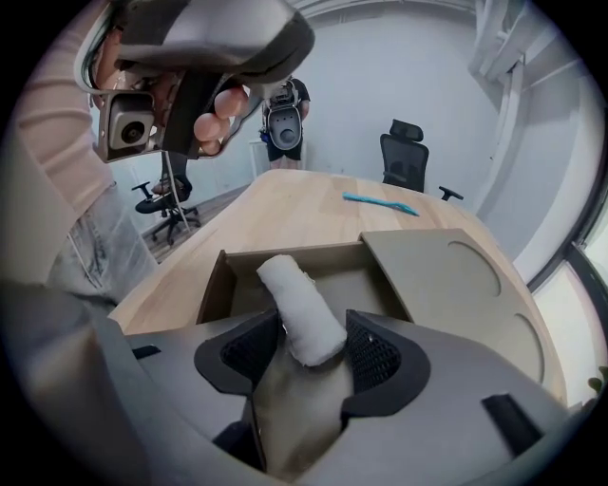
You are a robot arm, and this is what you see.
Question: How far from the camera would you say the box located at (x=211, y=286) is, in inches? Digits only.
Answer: 3.6

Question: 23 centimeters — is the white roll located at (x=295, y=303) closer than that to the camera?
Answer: Yes

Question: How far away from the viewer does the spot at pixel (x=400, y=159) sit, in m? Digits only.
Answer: 1.050

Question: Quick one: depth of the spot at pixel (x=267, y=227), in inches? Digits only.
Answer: 8.3

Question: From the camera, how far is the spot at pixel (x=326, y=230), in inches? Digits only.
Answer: 8.3

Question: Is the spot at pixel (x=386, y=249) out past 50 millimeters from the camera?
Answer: Yes

